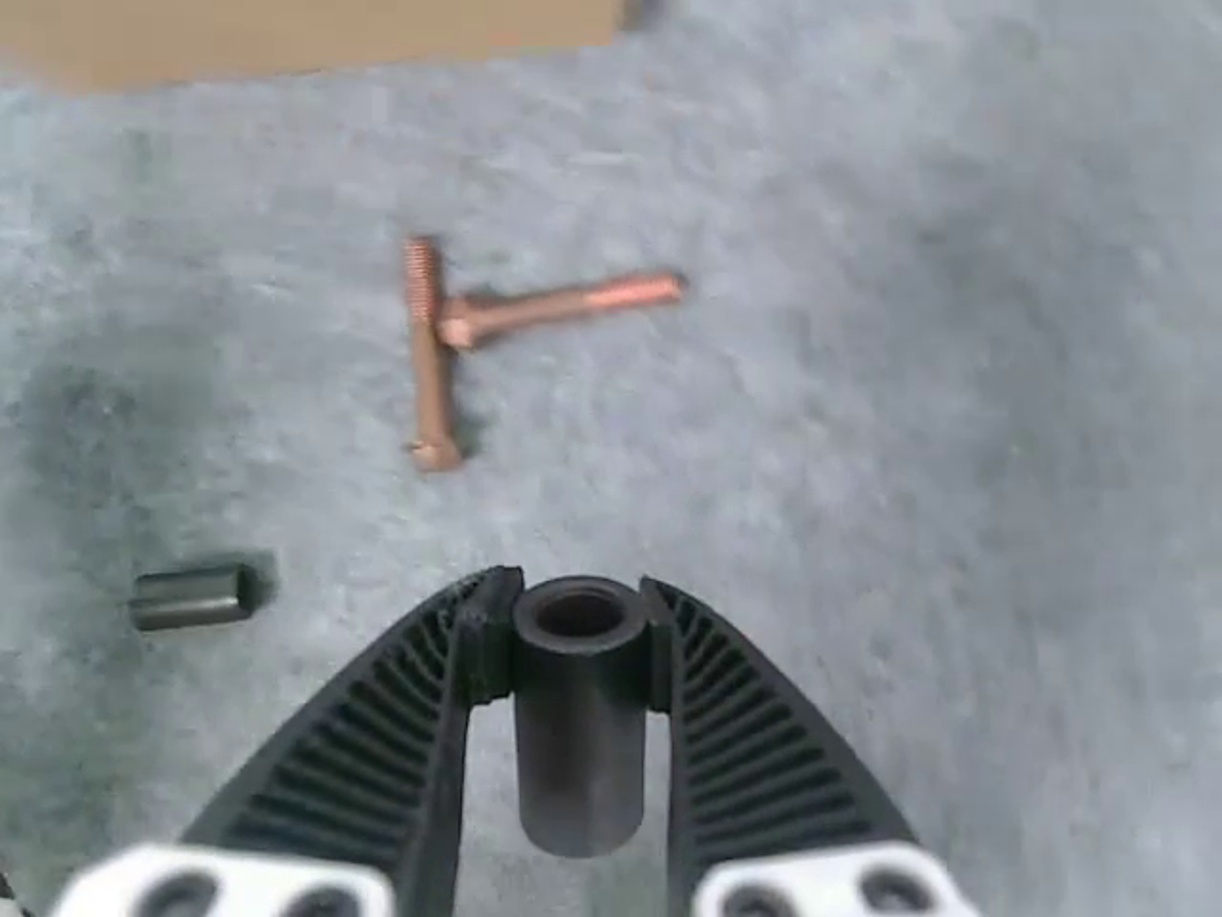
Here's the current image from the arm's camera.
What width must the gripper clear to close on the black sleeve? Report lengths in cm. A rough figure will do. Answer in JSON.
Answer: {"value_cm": 2}
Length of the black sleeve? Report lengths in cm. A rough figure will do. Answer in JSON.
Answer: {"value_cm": 4}
